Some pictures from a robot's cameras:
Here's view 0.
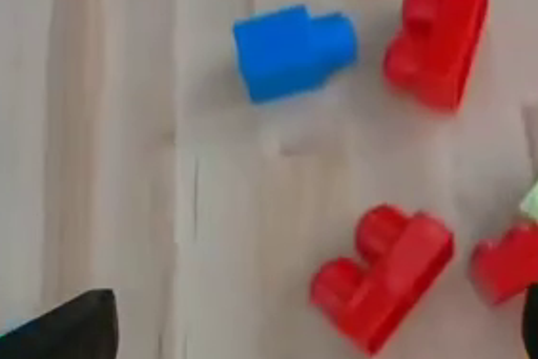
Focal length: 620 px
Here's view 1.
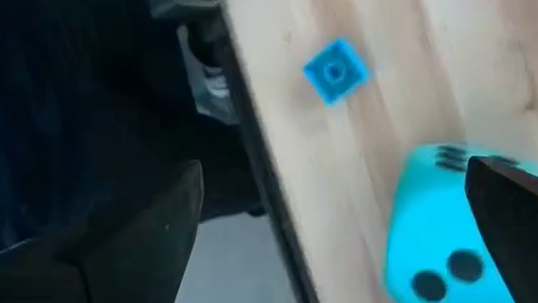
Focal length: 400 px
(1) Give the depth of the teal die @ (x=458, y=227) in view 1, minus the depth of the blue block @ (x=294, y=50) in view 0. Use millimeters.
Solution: -114 millimeters.
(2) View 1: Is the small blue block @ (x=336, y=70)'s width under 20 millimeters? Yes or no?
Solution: No.
